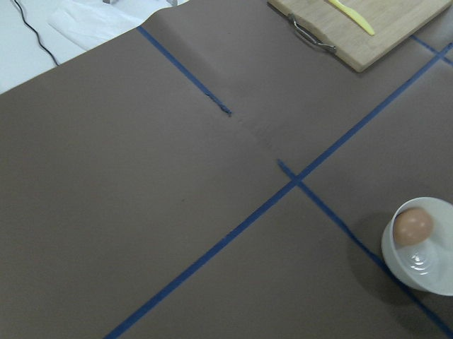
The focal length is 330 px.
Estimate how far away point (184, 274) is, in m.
0.39
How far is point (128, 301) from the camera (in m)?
0.37
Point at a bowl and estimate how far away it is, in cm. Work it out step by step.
Location: (422, 265)
Edge pixels: (417, 198), (417, 289)
Size in pixels = 289 - 198 = 91 px
Physical size ≈ 11.2 cm
Depth = focal length × physical size / size in pixels = 330 × 11.2 / 91 = 40.6 cm
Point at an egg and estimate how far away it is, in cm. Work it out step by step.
Location: (414, 225)
Edge pixels: (393, 236), (430, 217)
Size in pixels = √((430 - 393)² + (236 - 217)²) = 42 px
Physical size ≈ 5.1 cm
Depth = focal length × physical size / size in pixels = 330 × 5.1 / 42 = 40.1 cm
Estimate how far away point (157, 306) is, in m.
0.37
